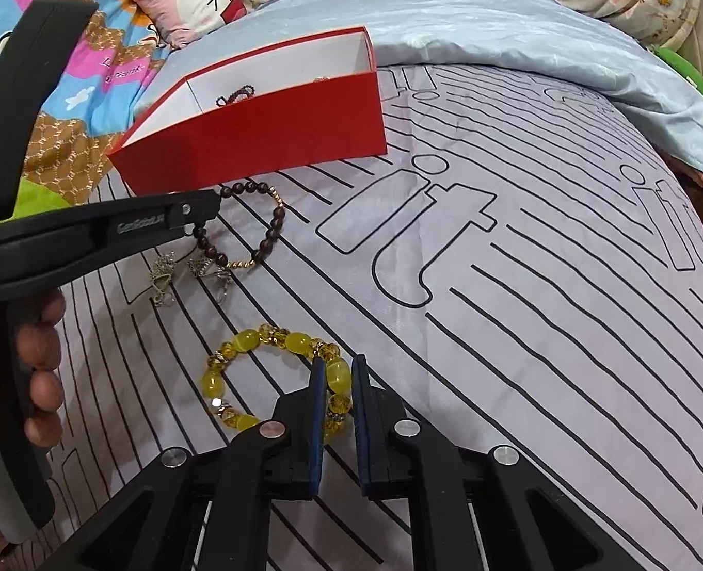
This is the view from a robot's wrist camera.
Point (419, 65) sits 31 centimeters from the camera.
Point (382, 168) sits 21 centimeters from the camera.
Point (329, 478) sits 12 centimeters from the camera.
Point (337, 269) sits 17 centimeters from the camera.
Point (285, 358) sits 15 centimeters from the camera.
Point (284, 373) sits 15 centimeters from the camera.
